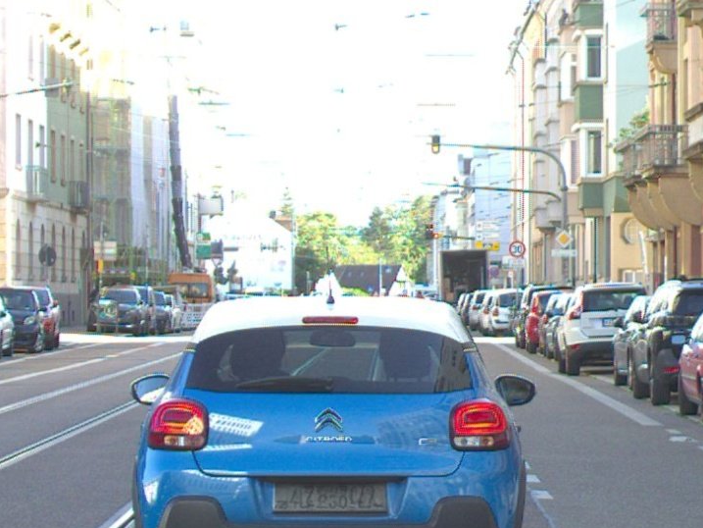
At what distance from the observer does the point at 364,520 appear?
1363cm

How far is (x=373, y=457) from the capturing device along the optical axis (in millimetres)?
13708

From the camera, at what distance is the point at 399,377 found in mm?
13848

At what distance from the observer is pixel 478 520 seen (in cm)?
1366

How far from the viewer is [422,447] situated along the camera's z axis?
13.7 metres
